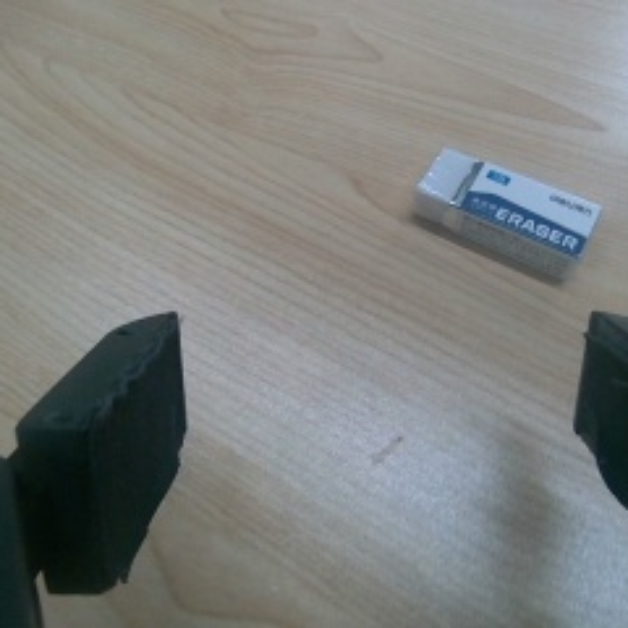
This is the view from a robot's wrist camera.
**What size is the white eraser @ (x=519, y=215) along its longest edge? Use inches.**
1.7 inches

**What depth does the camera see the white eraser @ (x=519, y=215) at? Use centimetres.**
13.7 centimetres

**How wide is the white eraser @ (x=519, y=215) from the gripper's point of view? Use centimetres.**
2.0 centimetres

